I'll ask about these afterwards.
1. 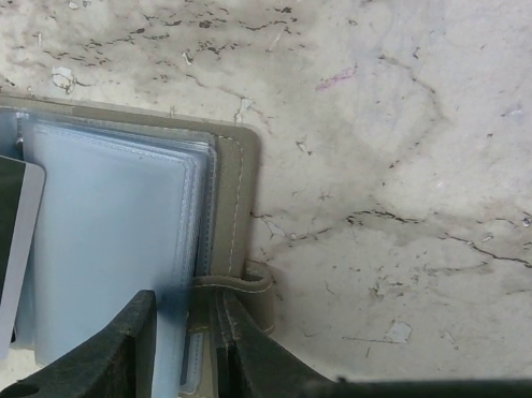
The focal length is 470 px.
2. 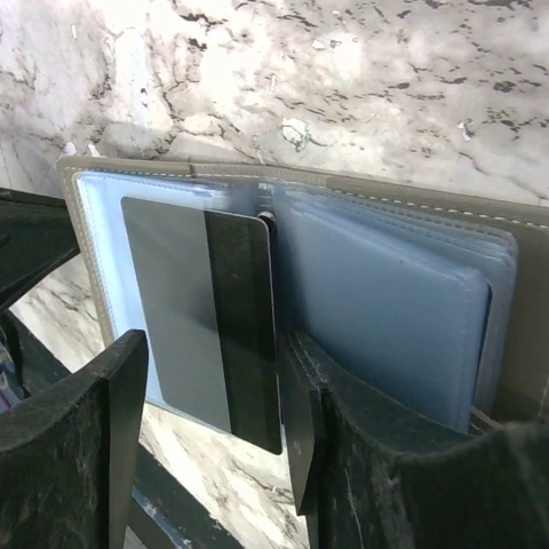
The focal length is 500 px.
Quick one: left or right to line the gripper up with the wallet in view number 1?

left

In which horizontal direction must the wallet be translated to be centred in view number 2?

left

